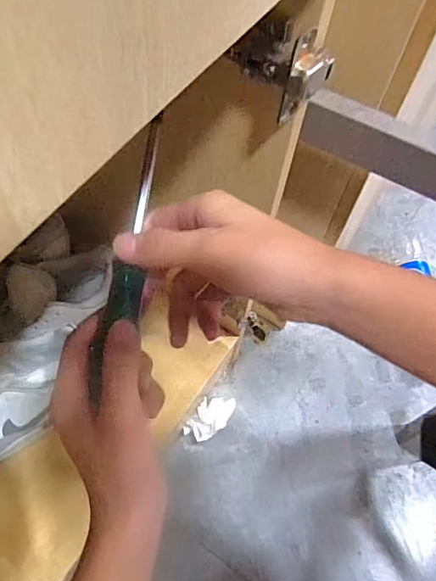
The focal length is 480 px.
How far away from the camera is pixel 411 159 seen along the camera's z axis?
0.905 meters

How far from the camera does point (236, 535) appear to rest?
0.617 m

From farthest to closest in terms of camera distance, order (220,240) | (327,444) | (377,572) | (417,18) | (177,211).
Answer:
1. (327,444)
2. (377,572)
3. (417,18)
4. (177,211)
5. (220,240)

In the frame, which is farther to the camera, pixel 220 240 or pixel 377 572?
pixel 377 572

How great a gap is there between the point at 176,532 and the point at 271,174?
471mm

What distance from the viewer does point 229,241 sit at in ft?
0.850

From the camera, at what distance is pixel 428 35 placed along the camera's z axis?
0.374 m

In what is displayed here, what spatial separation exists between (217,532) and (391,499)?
0.798 feet

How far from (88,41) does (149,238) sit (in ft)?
0.502

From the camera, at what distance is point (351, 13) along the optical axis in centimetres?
38.8

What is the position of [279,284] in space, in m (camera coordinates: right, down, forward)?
(0.032, -0.002, 0.261)

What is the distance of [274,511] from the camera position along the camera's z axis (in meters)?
0.636

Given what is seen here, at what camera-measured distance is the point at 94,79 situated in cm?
12.4

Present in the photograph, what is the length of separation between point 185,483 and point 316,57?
0.538 meters

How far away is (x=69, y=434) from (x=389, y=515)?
537 millimetres

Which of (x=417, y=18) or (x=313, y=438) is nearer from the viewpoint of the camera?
(x=417, y=18)

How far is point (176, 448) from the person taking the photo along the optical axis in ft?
2.186

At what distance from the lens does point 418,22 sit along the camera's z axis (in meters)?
0.370

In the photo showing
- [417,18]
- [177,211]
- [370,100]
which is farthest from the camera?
[370,100]

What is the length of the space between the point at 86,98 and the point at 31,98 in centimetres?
2.0

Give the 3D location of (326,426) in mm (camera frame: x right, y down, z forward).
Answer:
(154, 201, 707)

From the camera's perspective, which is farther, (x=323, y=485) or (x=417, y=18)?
(x=323, y=485)

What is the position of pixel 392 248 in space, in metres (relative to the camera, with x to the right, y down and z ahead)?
(0.295, -0.070, 0.862)
